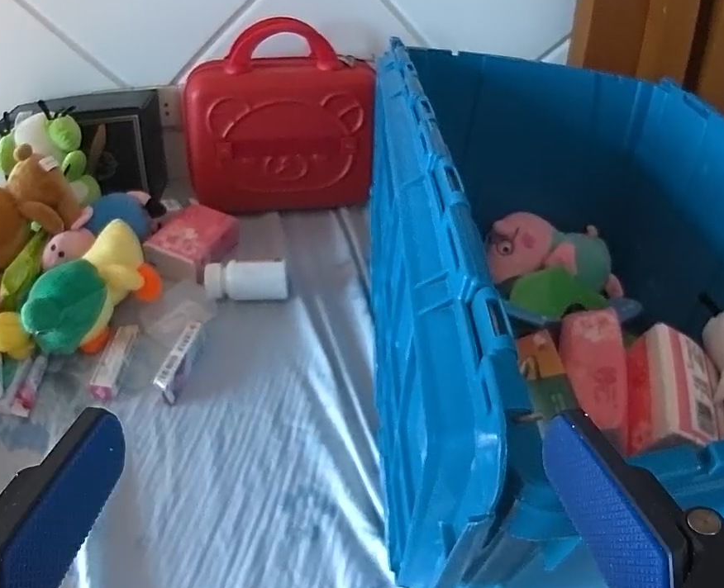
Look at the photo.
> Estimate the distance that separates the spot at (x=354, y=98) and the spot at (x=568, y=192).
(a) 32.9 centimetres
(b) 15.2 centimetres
(a)
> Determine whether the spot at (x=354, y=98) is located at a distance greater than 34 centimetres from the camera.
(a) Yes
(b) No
(a)
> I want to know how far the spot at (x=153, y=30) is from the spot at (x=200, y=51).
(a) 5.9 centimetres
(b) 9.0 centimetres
(b)
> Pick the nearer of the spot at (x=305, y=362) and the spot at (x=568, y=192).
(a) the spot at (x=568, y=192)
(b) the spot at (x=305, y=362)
(b)
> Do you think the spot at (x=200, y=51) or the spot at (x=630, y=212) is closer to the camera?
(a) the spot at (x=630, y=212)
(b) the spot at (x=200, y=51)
(a)
